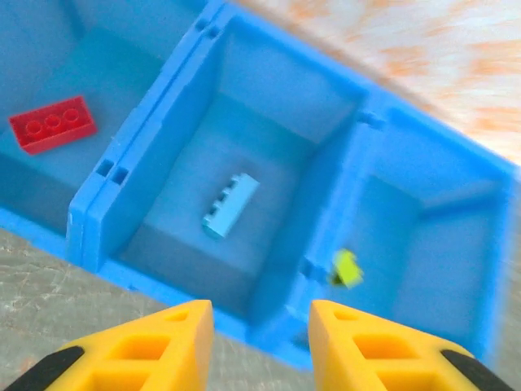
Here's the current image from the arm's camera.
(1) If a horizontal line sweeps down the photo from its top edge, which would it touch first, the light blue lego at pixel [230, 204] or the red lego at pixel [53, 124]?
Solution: the red lego
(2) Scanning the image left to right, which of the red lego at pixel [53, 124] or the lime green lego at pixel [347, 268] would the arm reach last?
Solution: the lime green lego
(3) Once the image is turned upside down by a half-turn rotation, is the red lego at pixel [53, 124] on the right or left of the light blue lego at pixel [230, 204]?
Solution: right
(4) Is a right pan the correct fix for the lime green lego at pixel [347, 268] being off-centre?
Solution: yes
